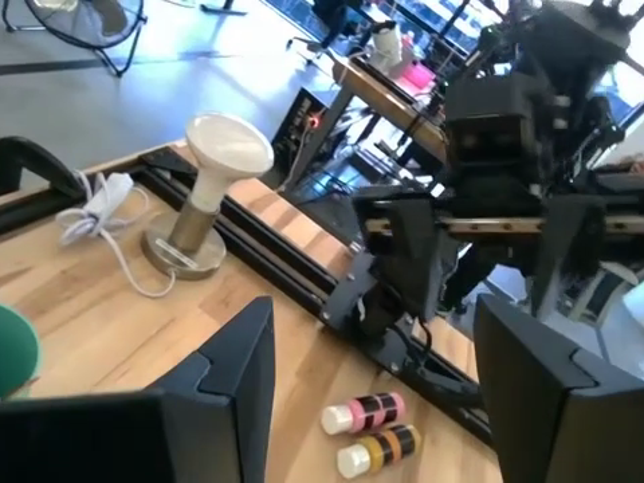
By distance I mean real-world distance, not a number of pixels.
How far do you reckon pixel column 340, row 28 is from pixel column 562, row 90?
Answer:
149.6 inches
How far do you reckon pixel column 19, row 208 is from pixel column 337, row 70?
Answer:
57.4 inches
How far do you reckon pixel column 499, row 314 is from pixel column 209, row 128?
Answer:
15.7 inches
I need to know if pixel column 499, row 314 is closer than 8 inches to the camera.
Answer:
yes
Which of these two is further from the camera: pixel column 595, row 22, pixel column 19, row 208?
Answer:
pixel column 19, row 208
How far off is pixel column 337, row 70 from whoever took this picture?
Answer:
67.1 inches
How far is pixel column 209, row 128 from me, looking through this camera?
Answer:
17.2 inches
